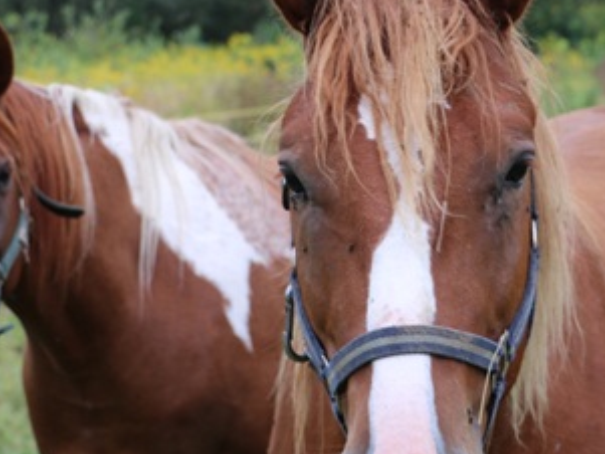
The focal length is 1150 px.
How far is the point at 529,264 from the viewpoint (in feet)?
5.37

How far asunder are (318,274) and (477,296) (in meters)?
0.22

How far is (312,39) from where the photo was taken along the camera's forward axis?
5.55ft

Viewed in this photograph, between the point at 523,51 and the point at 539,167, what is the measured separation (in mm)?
176

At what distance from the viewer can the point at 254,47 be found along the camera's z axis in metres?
15.4

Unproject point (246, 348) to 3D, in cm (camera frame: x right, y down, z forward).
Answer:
(-15, 32, 309)

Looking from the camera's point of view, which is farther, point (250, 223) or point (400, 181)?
point (250, 223)

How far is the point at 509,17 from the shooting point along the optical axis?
1691 mm

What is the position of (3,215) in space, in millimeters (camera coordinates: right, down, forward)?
(-736, -28, 2870)

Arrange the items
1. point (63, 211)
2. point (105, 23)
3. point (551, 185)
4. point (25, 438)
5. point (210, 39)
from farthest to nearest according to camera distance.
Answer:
point (210, 39), point (105, 23), point (25, 438), point (63, 211), point (551, 185)

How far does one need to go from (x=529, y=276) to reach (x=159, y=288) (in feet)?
5.44

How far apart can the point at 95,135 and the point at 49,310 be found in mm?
522

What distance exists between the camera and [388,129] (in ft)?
4.86

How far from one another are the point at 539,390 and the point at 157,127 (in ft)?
6.06

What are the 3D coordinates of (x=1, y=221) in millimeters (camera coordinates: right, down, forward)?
(-739, -13, 2865)

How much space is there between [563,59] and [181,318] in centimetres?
1269

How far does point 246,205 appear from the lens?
11.1ft

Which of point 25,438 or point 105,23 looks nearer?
point 25,438

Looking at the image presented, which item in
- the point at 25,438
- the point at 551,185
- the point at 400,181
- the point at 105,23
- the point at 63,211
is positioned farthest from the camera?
the point at 105,23

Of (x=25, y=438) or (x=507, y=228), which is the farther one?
(x=25, y=438)

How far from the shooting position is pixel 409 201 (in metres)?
1.43

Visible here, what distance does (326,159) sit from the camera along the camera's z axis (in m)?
1.52

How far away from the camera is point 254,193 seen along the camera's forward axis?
344 centimetres
